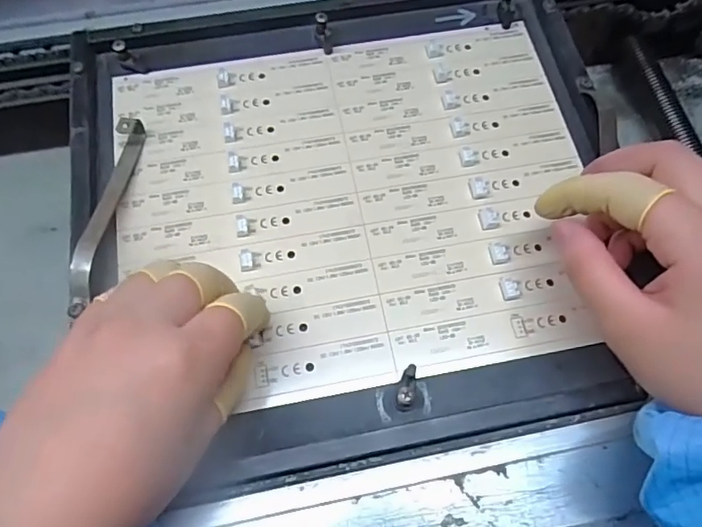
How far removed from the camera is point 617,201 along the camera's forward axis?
0.215m

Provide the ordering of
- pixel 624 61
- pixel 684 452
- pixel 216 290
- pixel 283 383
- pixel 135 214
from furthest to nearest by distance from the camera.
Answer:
1. pixel 624 61
2. pixel 135 214
3. pixel 283 383
4. pixel 216 290
5. pixel 684 452

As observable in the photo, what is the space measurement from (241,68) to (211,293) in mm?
170

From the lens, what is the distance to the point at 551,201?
242 mm

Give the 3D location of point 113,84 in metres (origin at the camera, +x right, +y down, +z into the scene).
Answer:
(-0.142, -0.107, 0.321)

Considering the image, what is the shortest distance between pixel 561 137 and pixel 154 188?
234 millimetres

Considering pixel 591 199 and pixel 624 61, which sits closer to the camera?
pixel 591 199

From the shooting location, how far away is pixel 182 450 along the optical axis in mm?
198

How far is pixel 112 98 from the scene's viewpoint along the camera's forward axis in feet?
1.043

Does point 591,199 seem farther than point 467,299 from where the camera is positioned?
No

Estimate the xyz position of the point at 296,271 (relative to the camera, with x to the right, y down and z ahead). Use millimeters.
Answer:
(-28, 4, 281)

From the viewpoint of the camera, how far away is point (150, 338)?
18.6 cm

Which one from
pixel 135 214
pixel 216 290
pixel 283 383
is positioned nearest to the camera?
pixel 216 290

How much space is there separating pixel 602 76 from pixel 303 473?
41.1 cm

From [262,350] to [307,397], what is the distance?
32 mm

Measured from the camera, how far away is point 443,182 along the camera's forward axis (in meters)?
0.302

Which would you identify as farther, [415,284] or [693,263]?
[415,284]

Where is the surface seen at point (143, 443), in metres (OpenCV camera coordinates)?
(-0.069, 0.060, 0.179)

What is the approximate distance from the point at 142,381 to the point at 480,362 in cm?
16.0

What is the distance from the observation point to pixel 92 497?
0.174 metres

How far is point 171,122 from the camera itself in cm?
31.2

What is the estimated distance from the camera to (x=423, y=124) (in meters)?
0.316

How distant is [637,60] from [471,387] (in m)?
0.321
